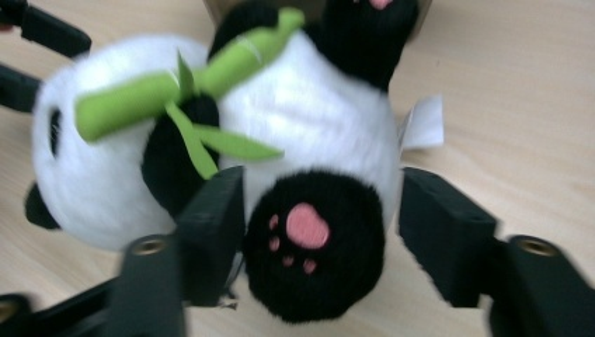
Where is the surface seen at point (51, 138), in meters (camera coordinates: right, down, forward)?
(-0.121, -0.015, 0.149)

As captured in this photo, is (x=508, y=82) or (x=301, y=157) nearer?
(x=301, y=157)

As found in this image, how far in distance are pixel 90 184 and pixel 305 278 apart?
110 mm

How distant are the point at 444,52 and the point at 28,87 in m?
0.323

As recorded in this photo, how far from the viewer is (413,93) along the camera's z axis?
0.268m

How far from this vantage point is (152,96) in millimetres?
123

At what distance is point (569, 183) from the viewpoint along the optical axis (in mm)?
213

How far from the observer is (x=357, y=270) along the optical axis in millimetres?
106

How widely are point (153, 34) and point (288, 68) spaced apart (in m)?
0.278

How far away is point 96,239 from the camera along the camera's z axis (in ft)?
0.508

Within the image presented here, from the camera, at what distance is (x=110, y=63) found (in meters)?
0.145

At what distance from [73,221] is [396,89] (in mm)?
253

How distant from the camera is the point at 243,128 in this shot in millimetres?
133

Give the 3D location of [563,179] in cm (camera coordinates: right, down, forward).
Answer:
(18.9, 0.8, 21.5)

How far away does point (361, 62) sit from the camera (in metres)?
0.143

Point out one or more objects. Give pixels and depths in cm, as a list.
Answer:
- white fabric tag (421, 124): 24.6 cm
- plush panda (309, 120): 13.2 cm

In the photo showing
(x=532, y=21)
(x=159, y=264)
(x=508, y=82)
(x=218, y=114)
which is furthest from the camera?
(x=532, y=21)

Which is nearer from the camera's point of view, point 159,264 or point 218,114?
point 159,264
